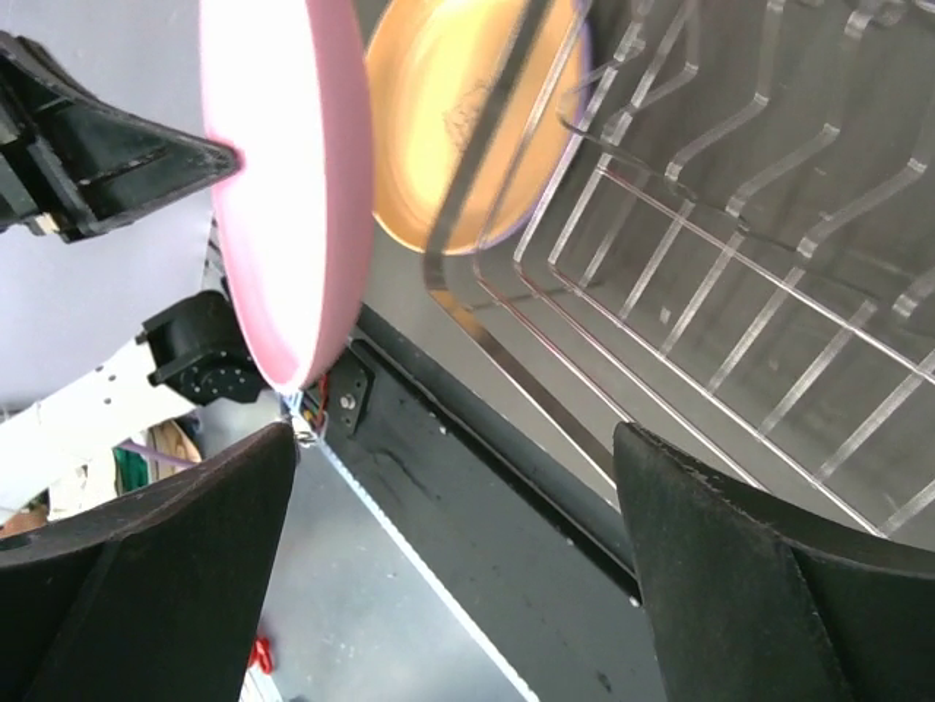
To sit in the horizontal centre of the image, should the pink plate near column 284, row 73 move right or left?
right

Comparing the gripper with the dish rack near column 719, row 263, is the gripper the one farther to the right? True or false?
False

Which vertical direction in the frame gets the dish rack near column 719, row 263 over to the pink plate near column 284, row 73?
up

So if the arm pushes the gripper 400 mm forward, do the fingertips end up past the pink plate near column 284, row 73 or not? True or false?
True

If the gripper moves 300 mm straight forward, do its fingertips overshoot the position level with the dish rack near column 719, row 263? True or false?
True

